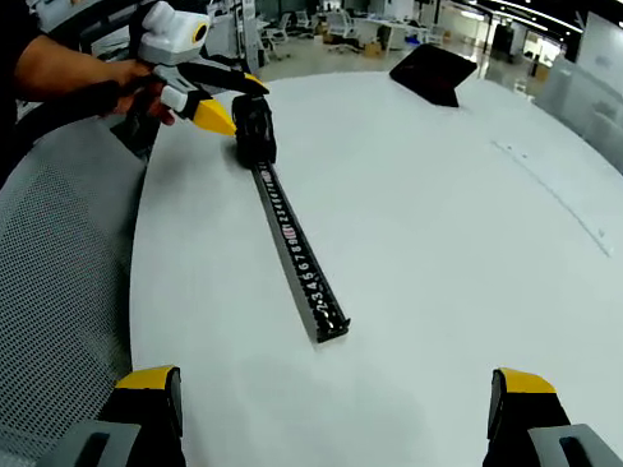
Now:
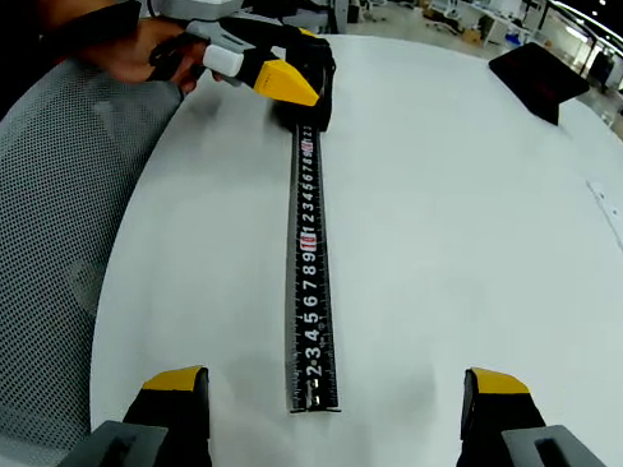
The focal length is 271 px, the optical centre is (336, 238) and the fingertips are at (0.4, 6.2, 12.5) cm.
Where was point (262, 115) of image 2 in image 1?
[222, 160]
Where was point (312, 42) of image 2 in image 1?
[249, 96]
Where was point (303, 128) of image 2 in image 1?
[258, 164]
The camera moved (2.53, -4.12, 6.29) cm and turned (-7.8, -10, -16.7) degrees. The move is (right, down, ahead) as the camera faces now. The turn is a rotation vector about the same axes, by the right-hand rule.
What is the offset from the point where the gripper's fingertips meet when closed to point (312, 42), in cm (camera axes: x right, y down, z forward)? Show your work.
In image 1: (249, 96)
Lens distortion: too large to triangulate
Depth by eye ≈ 20.9 cm
Right of the camera ≈ -2.3 cm
Down from the camera ≈ -18.8 cm
From the fingertips = (right, down, depth) − fingertips = (-2.3, -18.8, 20.9) − (0.4, 6.2, 12.5) = (-2.7, -25.0, 8.4) cm
Is that point where the fingertips would close? no
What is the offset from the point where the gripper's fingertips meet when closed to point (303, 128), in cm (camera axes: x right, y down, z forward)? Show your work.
In image 1: (258, 164)
Lens distortion: small
Without the rotation = (258, 164) rotated by (7.8, 10, 16.7) degrees = (334, 112)
Parallax in x = 334 − 303 = 31 px
Pixels from centre = 334 − 336 = -2 px
Depth = (focal length × move right − pixels from centre × move ahead) / parallax = (271 × 2.53 − (-2) × 6.29) / 31 = (685.63 − (-12.58)) / 31 = 698.21 / 31 = 22.5 cm
Right of the camera ≈ -3.0 cm
Down from the camera ≈ -9.8 cm
From the fingertips = (right, down, depth) − fingertips = (-3.0, -9.8, 22.5) − (0.4, 6.2, 12.5) = (-3.4, -16.0, 10.0) cm
Is that point where the fingertips would close? no
